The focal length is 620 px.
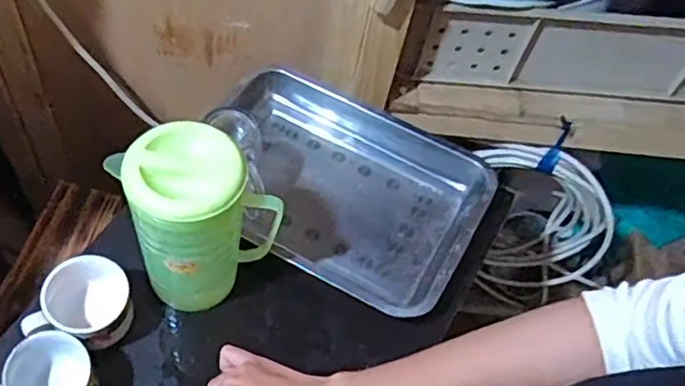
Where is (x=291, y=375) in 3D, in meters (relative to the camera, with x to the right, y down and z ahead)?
(-0.038, 0.134, 0.450)

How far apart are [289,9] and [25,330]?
0.528 meters

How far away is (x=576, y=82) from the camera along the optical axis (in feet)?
3.370

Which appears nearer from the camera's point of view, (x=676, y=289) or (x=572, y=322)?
(x=676, y=289)

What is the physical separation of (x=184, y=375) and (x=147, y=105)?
0.477 m

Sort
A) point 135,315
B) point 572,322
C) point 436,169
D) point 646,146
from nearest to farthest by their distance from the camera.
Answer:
point 572,322
point 135,315
point 436,169
point 646,146

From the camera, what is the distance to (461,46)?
959 millimetres

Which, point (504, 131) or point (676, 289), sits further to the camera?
point (504, 131)

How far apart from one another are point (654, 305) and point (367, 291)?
1.049ft

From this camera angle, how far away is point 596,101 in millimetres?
1047

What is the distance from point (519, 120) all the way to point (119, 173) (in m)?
0.656

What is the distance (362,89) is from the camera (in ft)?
3.102

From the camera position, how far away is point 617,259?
1.520 m

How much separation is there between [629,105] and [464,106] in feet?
0.884

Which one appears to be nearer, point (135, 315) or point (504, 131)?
point (135, 315)

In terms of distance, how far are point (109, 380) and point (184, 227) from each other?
8.20 inches

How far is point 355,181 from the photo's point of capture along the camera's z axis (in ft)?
2.675

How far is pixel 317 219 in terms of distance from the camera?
2.507ft

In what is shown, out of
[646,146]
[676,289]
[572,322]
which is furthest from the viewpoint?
[646,146]

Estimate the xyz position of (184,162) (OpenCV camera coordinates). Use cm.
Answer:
(-13.9, -2.6, 53.4)

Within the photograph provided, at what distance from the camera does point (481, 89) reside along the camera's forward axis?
3.245 feet

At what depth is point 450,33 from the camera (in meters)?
0.937

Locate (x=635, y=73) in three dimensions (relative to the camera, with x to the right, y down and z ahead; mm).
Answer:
(422, -172, 1021)
